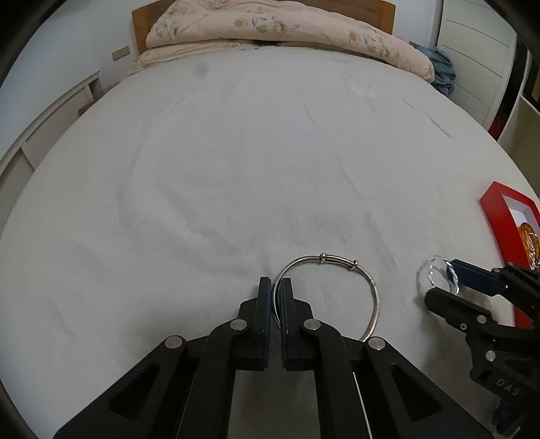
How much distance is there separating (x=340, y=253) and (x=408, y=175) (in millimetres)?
146

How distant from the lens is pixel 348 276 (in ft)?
0.456

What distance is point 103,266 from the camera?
5.40 inches

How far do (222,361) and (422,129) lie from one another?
44.1 cm

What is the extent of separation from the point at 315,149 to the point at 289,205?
0.091 metres

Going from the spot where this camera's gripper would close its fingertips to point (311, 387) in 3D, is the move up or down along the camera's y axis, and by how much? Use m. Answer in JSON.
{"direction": "down", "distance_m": 0.059}

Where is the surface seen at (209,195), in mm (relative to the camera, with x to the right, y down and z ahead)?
(-59, -32, 179)

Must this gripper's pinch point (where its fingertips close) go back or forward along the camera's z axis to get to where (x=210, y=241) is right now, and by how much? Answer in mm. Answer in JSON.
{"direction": "forward", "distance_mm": 23}

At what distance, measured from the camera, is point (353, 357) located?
0.063 meters

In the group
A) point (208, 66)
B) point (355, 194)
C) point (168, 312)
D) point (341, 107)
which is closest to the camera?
point (168, 312)

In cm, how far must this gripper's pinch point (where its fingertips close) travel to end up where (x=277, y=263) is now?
1.8

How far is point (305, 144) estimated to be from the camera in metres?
0.224

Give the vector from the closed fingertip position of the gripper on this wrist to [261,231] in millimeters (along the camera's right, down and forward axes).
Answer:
(-10, -34, 29)

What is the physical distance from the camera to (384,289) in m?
0.132

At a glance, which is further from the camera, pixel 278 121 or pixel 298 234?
pixel 278 121

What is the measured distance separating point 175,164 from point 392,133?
1.000ft

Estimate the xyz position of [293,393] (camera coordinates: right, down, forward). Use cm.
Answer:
(1.1, 9.6, 9.6)

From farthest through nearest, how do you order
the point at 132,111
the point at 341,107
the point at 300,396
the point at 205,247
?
1. the point at 132,111
2. the point at 341,107
3. the point at 205,247
4. the point at 300,396

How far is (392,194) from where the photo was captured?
7.23 inches

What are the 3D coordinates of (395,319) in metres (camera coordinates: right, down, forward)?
(0.085, 0.063, 0.119)

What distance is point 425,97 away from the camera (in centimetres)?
45.2

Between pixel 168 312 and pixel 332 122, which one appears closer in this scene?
pixel 168 312

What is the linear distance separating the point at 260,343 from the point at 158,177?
20.1cm

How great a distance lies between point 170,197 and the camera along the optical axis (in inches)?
7.05

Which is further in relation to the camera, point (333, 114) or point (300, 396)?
point (333, 114)

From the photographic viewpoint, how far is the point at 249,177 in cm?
19.1

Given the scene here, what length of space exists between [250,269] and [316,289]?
4.7 cm
